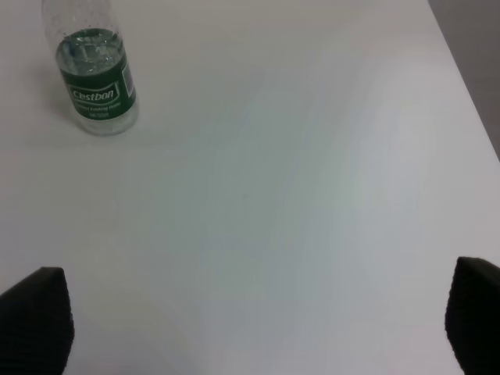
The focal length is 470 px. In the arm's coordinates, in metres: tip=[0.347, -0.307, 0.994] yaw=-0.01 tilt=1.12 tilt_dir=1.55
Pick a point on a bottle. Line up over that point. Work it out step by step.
Bottle: pixel (82, 31)
Spot straight below the gripper: below the image
Error right in the image ≈ -0.121 m
Error up in the image ≈ 0.271 m
Image right, in the arm's axes = (cos(yaw), sin(yaw)) = (cos(-0.01), sin(-0.01)) = (1.000, -0.010)
Image up, in the arm's axes = (-sin(yaw), cos(yaw)) = (0.010, 1.000)
Move = error right × image right + error up × image up = -0.121 × (1.000, -0.010) + 0.271 × (0.010, 1.000) = (-0.118, 0.272) m
New position = tip + move = (0.347, -0.307) + (-0.118, 0.272) = (0.229, -0.035) m
Distance to move = √((-0.118)² + 0.272²) = 0.296 m
Lined up before moving (within 0.02 m)? 0.296 ≥ 0.02, so no
